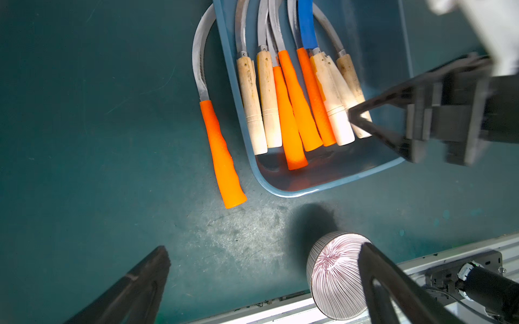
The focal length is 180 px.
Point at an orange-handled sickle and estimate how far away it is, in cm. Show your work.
Pixel: (233, 196)
Edges: (200, 104), (237, 205)
Size in pixels = √((237 - 200)² + (205 - 104)²) = 108 px
Real size ≈ 14.1 cm
Depth = focal length · real size / size in pixels = 180 · 14.1 / 108 = 23.5 cm
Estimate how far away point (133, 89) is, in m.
0.24
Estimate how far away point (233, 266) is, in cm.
27.4
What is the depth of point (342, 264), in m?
0.29
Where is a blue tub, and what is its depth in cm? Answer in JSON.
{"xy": [366, 22], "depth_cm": 27.1}
